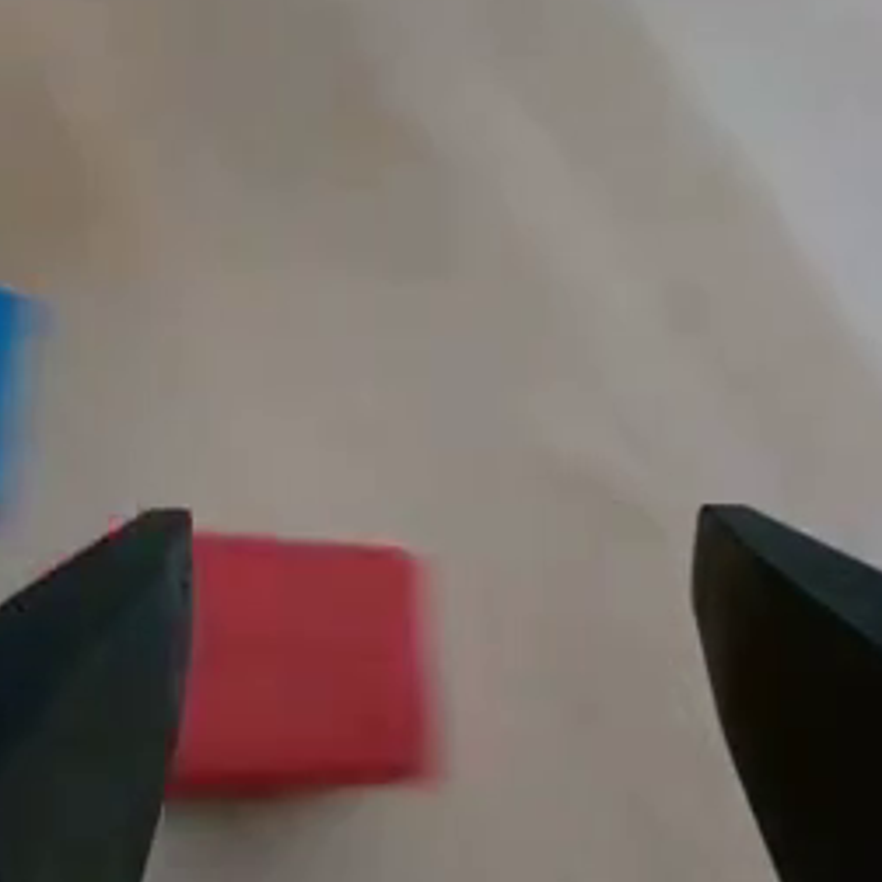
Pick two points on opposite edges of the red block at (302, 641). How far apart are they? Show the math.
Physical span: about 3.0 cm
Opposite edges: (302, 540), (302, 792)
Span in the image = 792 - 540 = 252 px
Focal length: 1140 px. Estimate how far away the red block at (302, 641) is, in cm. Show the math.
Distance from the camera = focal length * physical span / span in the image = 1140 * 3.0 / 252 = 13.6 cm
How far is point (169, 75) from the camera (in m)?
0.20
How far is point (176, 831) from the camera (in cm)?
14.3
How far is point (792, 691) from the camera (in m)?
0.09
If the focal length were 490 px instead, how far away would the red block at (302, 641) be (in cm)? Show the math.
Distance from the camera = focal length * physical span / span in the image = 490 * 3.0 / 252 = 5.8 cm
